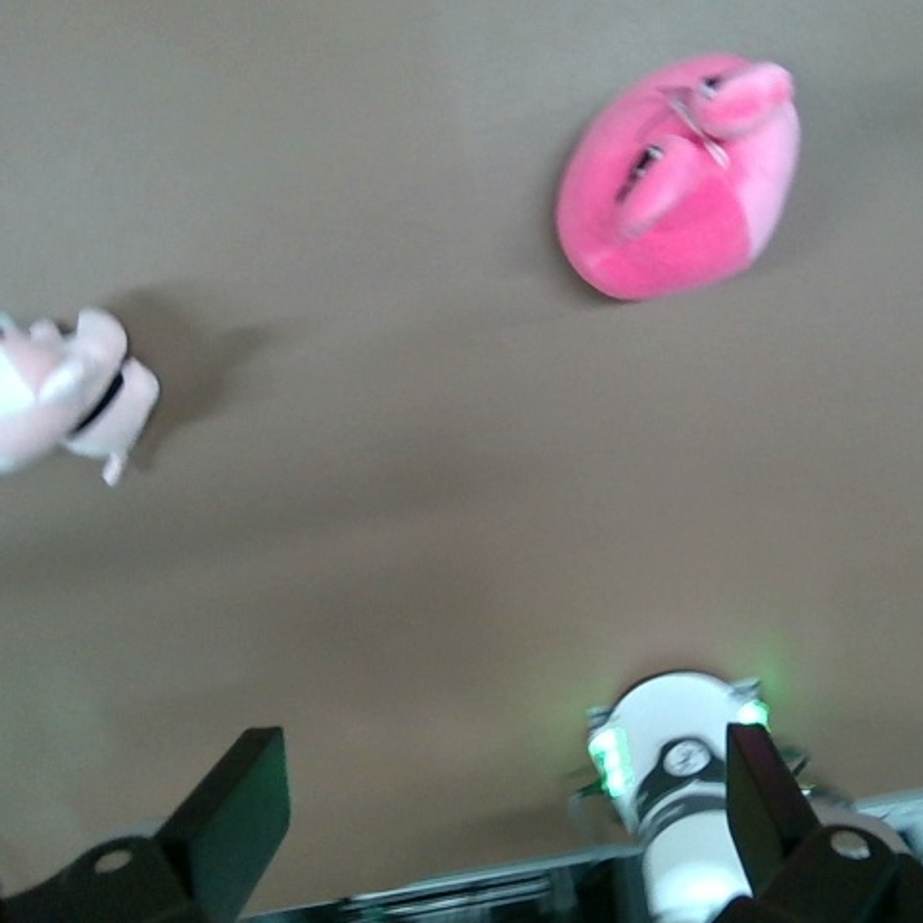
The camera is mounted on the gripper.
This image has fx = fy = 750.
- What is the two-direction offset between the gripper axis and the pink toy at (677,177)? Round it. Tell me briefly.
- 9 cm to the right and 21 cm up.
- Determine the axial distance between the fingertips and the pink toy at (677,177). Round it. Tell me briefly.
- Around 34 cm forward.
